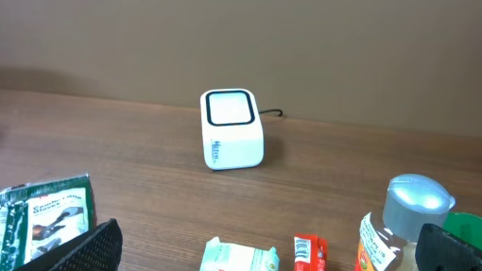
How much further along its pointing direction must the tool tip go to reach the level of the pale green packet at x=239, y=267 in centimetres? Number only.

12.0

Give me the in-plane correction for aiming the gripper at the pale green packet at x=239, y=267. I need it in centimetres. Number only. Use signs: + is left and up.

2.7, -15.3

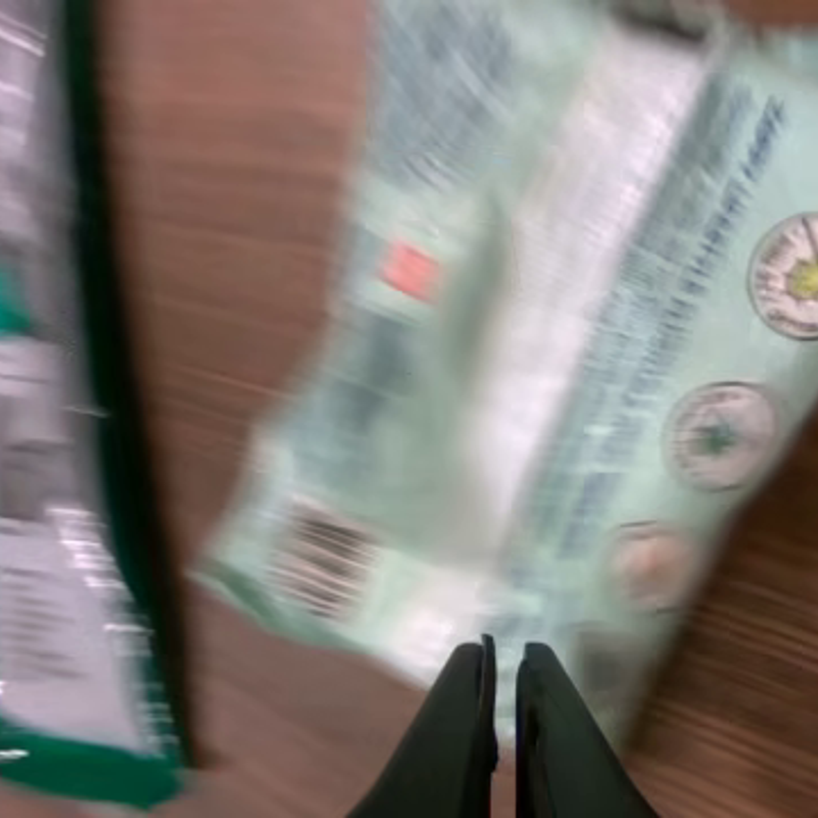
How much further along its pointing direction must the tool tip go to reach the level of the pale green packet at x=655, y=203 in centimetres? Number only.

3.8

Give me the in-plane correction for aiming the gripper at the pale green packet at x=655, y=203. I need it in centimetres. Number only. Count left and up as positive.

-2.2, 5.4

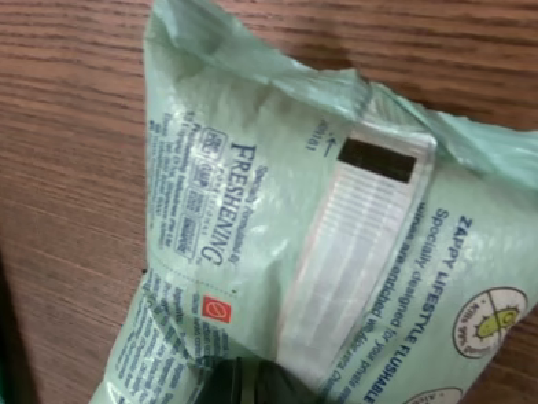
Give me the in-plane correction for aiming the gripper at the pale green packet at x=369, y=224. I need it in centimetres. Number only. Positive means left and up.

-2.0, 3.9

